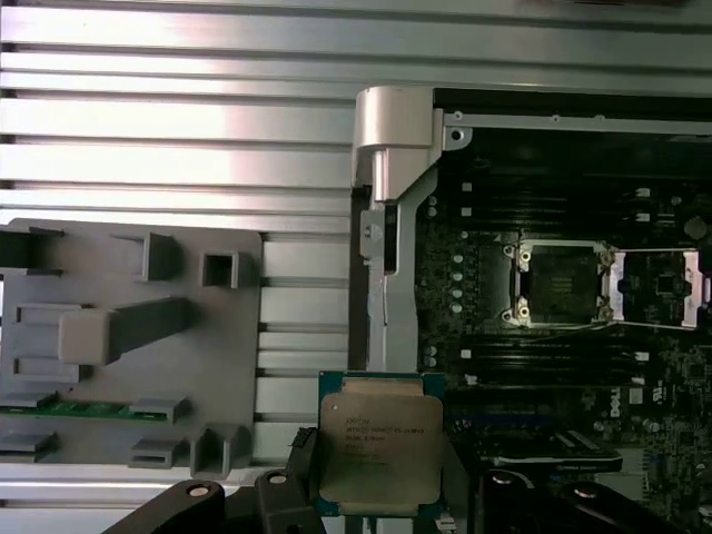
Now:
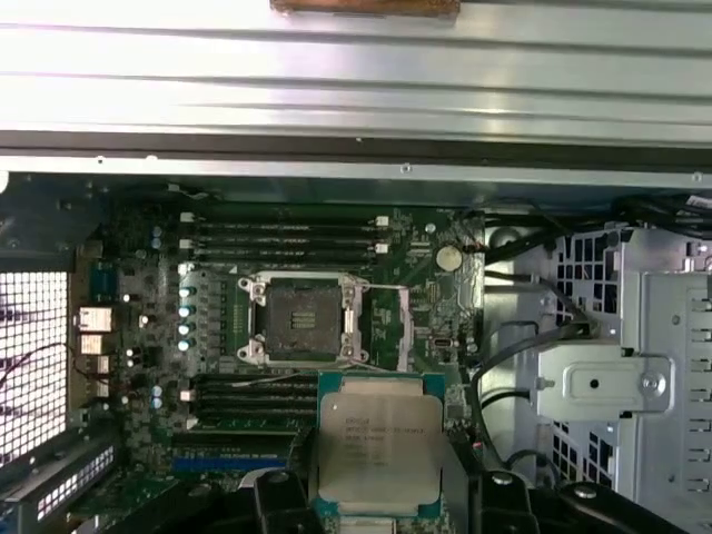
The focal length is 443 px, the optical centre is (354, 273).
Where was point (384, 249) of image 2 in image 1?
[646, 218]
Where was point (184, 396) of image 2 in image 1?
[464, 354]
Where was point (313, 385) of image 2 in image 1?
[570, 345]
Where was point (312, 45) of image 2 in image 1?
[555, 30]
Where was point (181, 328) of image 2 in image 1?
[455, 292]
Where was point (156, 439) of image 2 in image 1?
hidden
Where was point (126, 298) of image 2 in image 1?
hidden
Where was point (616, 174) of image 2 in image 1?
out of view
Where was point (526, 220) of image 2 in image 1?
out of view
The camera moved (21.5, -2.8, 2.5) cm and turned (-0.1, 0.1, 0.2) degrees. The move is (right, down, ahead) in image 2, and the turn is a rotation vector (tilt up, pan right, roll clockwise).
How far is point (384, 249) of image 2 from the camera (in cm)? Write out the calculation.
Same point in image 1: (646, 218)
Lens distortion: small
Without the rotation = (646, 218) rotated by (0.1, -0.1, -0.2) degrees = (645, 216)
Disparity in x = 645 - 384 = 261 px
Pixels from centre = 645 - 354 = 291 px
Depth = (focal length * move right - pixels from centre * move ahead) / disparity = (443 * 21.5 - 291 * 2.5) / 261 = (9524.5 - 727.5) / 261 = 8797 / 261 = 33.7 cm
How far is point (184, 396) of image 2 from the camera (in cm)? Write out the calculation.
Same point in image 1: (464, 354)
Lens distortion: small
Without the rotation = (464, 354) rotated by (0.1, -0.1, -0.2) degrees = (463, 353)
Disparity in x = 463 - 184 = 279 px
Pixels from centre = 463 - 354 = 109 px
Depth = (focal length * move right - pixels from centre * move ahead) / disparity = (443 * 21.5 - 109 * 2.5) / 279 = (9524.5 - 272.5) / 279 = 9252 / 279 = 33.2 cm
